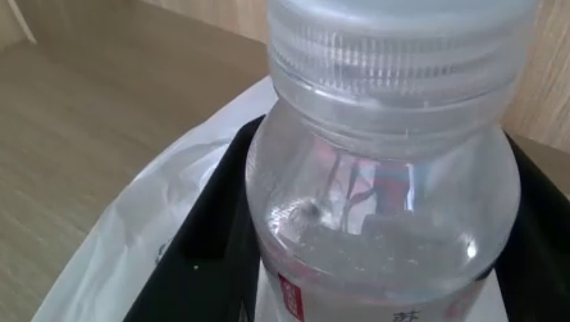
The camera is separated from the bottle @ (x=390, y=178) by 7 cm.
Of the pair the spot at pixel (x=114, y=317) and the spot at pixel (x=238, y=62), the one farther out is the spot at pixel (x=238, y=62).
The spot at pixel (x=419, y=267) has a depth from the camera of 8 cm.
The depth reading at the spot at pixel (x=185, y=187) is 25 cm.
